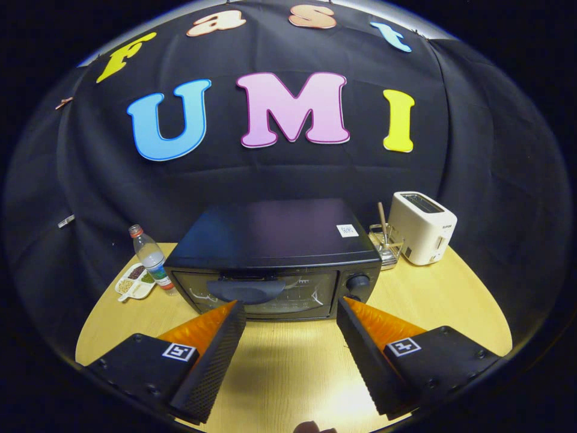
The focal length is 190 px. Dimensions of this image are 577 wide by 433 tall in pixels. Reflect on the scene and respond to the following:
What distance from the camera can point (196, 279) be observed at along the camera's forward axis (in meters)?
0.260

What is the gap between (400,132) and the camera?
62.7cm

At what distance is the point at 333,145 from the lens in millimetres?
648

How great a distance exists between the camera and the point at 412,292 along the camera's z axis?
1.244ft

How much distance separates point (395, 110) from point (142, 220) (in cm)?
124.2

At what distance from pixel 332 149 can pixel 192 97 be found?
573 millimetres

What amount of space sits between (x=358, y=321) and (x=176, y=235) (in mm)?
879

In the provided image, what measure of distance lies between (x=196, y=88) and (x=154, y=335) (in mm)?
867

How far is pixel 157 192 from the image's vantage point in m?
0.669

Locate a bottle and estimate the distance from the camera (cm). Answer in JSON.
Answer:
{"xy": [152, 260], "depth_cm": 34.1}

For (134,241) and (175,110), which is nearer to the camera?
(134,241)

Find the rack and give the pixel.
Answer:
(386, 240)

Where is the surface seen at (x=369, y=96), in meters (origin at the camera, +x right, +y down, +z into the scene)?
(0.309, -0.530, 0.550)

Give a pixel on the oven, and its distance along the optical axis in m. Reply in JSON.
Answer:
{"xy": [273, 258], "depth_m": 0.263}

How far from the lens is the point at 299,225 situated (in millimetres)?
353

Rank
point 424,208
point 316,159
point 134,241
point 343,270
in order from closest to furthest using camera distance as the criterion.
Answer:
point 343,270
point 134,241
point 424,208
point 316,159

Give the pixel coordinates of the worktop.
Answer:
[285, 367]

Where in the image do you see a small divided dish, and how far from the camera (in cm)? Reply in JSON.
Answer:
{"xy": [135, 281], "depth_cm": 42.6}

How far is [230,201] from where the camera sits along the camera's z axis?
0.724 metres

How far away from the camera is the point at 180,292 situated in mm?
278

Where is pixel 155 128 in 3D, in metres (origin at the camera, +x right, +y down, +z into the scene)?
(-0.514, -0.389, 0.533)

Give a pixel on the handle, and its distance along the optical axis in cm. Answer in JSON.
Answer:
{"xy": [246, 290], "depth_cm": 23.4}

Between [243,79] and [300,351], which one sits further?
[243,79]
